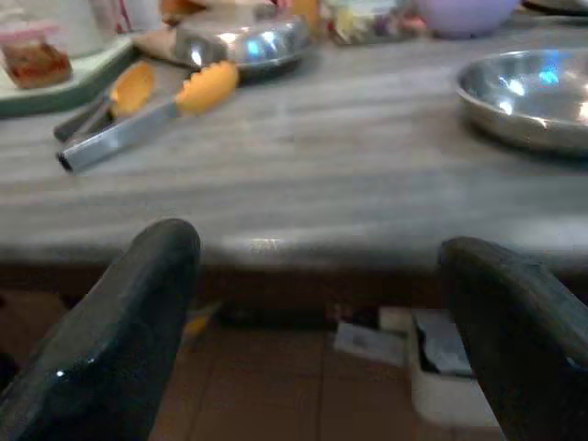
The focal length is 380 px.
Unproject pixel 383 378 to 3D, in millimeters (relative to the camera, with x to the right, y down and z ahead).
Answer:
(201, 374, 882)

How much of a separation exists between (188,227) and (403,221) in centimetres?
13.8

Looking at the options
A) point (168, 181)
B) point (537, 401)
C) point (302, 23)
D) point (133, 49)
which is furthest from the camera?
point (133, 49)

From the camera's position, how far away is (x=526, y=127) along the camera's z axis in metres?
0.225

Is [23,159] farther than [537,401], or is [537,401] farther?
[23,159]

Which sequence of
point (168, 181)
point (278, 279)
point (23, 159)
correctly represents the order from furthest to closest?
point (23, 159)
point (168, 181)
point (278, 279)

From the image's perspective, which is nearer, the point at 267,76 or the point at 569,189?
the point at 569,189

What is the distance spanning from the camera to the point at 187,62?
1.393 feet

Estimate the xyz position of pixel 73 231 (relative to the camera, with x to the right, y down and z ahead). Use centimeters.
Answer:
(-14.0, 0.7, 23.2)

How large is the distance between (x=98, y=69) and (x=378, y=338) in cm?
79.7

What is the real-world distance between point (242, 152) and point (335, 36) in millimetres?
304

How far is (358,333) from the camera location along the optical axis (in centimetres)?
93.7

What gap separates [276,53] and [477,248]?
0.371 meters

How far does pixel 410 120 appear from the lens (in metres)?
0.311

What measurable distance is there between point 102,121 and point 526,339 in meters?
0.367

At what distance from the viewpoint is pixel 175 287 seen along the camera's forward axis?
0.083 m

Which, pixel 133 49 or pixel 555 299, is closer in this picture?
pixel 555 299

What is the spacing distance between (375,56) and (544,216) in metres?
0.343

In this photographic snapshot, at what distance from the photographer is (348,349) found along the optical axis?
92.3 cm

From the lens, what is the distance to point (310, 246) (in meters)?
0.197

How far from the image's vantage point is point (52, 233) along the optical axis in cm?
23.3

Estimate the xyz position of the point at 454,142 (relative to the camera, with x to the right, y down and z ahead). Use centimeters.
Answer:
(11.3, -5.6, 27.1)

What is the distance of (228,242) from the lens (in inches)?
8.15
